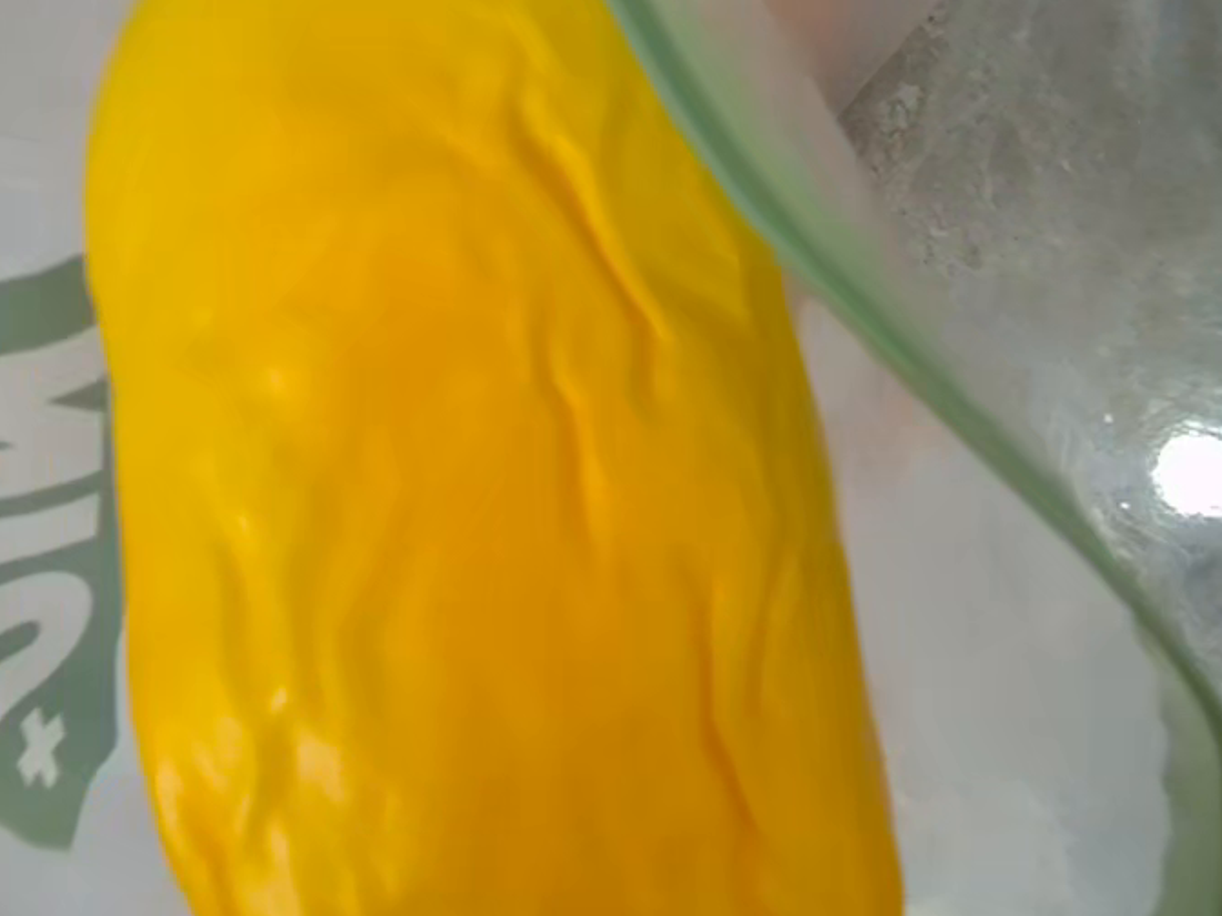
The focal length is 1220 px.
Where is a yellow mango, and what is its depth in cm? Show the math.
Pixel: (479, 257)
Edge pixels: (132, 710), (845, 581)
Size in pixels = √((845 − 132)² + (710 − 581)²) = 725 px
Actual size ≈ 4.7 cm
Depth = focal length × actual size / size in pixels = 1220 × 4.7 / 725 = 7.9 cm
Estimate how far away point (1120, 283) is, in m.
0.239
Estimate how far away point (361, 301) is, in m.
0.077
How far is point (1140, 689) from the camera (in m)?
0.228
